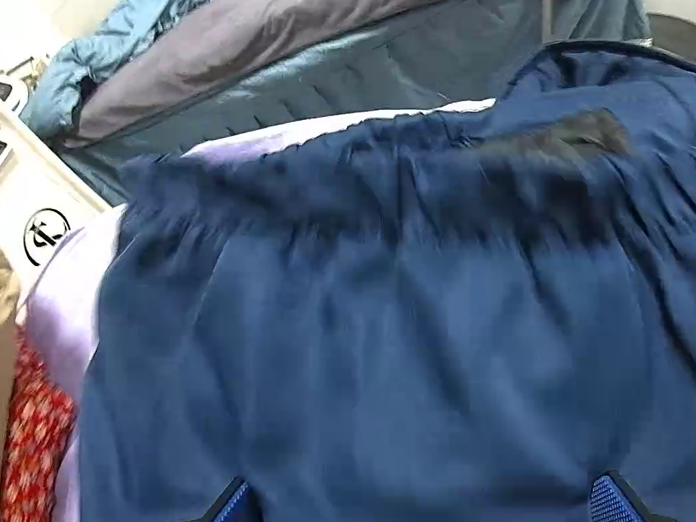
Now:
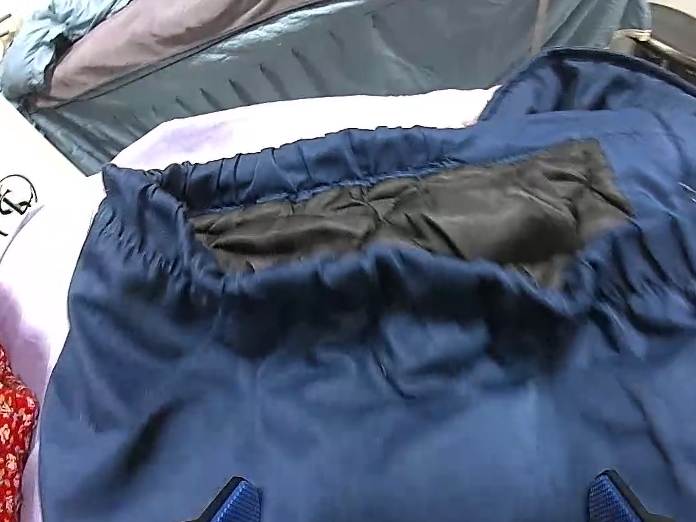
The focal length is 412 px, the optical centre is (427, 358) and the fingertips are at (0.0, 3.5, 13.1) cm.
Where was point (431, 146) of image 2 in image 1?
[450, 127]
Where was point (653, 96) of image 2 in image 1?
[655, 79]
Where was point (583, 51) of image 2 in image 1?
[579, 43]
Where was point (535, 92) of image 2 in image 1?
[540, 82]
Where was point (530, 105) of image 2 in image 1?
[538, 91]
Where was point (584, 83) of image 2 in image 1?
[585, 71]
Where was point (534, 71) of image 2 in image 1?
[537, 64]
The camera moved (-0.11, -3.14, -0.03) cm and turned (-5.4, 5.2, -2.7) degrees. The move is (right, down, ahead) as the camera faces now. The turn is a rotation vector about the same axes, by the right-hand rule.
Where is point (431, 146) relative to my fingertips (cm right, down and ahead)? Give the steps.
Same point in image 1: (450, 127)
Lens distortion: too large to triangulate
Depth by eye ~ 16.7 cm
Right of the camera ~ 0.1 cm
Down from the camera ~ -9.5 cm
From the fingertips = (right, down, depth) - fingertips = (0.1, -9.5, 16.7) - (0.0, 3.5, 13.1) = (0.1, -13.0, 3.6) cm
Is that point where the fingertips would close? no
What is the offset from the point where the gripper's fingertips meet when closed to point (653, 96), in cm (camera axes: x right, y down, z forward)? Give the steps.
Same point in image 1: (655, 79)
Lens distortion: too large to triangulate
Depth by eye ~ 17.9 cm
Right of the camera ~ 13.3 cm
Down from the camera ~ -15.5 cm
From the fingertips = (right, down, depth) - fingertips = (13.3, -15.5, 17.9) - (0.0, 3.5, 13.1) = (13.3, -19.0, 4.8) cm
Is that point where the fingertips would close? no
